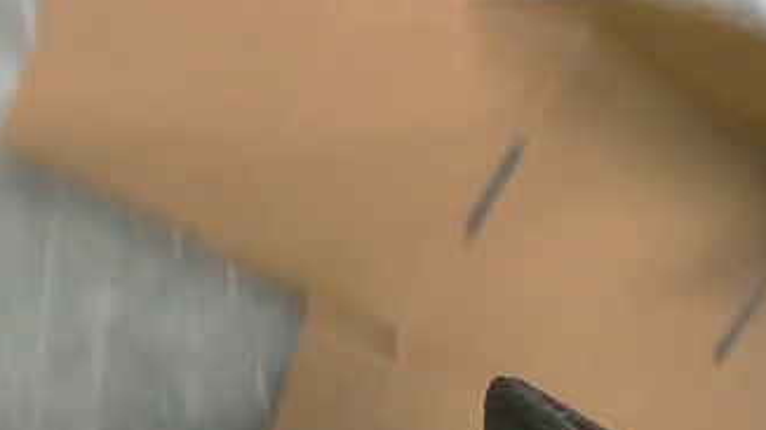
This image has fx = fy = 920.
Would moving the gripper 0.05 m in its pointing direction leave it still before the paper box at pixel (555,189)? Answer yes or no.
Yes.
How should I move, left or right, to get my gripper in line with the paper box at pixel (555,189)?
Right.
